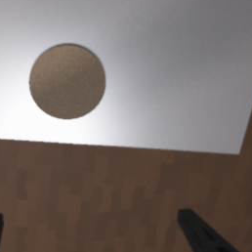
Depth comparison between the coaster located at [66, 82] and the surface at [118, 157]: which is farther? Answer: surface at [118, 157]
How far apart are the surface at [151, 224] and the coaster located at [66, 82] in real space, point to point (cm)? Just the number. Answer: 100
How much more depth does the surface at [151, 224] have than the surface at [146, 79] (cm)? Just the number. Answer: 87
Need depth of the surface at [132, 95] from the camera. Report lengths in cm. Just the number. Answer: 40
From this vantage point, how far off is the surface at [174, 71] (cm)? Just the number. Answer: 40
